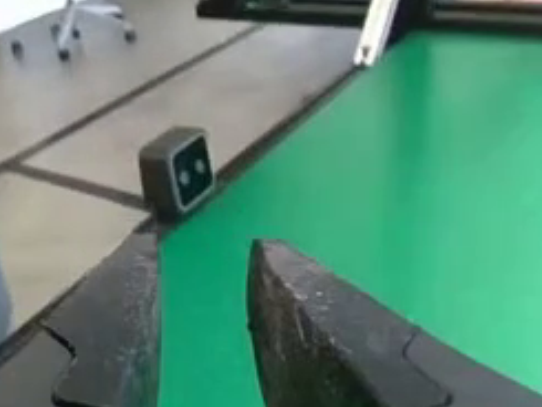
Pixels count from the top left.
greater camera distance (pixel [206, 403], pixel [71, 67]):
Pixel [71, 67]
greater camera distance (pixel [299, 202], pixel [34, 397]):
Pixel [299, 202]
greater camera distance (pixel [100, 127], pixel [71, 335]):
Pixel [100, 127]
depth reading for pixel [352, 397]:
2.8in
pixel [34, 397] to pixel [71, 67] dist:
142.5in
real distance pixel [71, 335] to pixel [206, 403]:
11.1in
